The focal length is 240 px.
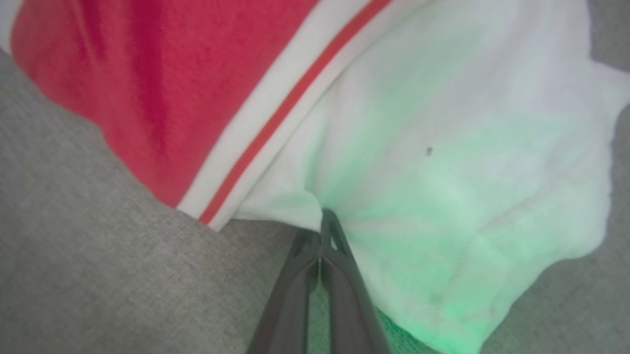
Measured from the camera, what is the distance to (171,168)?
76 millimetres

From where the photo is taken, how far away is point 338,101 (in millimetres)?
80

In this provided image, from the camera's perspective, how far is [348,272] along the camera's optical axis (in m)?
0.07

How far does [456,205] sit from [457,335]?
1.90 inches

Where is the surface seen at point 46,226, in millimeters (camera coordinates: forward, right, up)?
(83, -97, -19)

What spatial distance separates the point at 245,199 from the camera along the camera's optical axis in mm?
80

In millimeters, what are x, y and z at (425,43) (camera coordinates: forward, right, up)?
(78, 37, 43)

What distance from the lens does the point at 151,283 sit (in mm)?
87

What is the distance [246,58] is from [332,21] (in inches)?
1.16

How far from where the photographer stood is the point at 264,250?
0.09 m

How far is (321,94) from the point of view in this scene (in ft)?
0.26

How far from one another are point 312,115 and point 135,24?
60 mm

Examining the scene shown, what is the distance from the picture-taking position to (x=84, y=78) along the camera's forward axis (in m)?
0.07

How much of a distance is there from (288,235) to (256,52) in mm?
61

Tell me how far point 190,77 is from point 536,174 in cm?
12.1

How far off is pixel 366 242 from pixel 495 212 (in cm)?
4.7

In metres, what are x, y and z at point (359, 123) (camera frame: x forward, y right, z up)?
(0.080, 0.015, 0.017)

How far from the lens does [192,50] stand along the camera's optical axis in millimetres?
74
